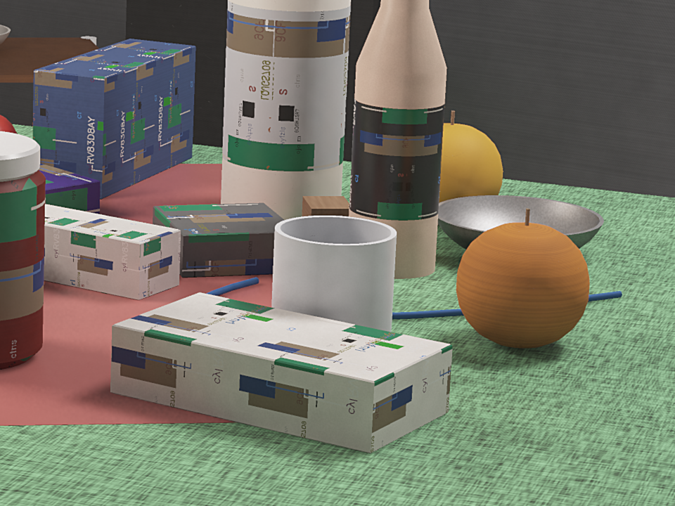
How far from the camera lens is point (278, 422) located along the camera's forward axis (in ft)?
4.333

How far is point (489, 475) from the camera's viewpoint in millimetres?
1272

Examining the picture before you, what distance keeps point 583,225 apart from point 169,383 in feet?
1.559

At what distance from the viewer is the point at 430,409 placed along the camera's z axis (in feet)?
4.422

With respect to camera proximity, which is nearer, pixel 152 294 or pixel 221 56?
pixel 152 294

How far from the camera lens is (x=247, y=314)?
1.397 meters

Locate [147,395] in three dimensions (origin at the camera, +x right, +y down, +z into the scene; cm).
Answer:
(-10.5, 7.8, 136.2)

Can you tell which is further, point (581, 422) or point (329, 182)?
point (329, 182)

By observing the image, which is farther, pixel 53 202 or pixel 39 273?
pixel 53 202

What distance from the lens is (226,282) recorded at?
1.613m

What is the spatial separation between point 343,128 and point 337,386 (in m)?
0.516

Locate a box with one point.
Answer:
[282, 371]

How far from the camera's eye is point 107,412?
1341mm

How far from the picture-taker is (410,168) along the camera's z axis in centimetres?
162.6

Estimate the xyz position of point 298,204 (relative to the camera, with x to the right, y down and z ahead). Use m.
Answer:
(-0.028, -0.035, 1.769)

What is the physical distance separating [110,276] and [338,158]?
0.274 m

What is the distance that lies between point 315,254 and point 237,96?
0.385 metres

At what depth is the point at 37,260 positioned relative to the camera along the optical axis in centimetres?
140.8
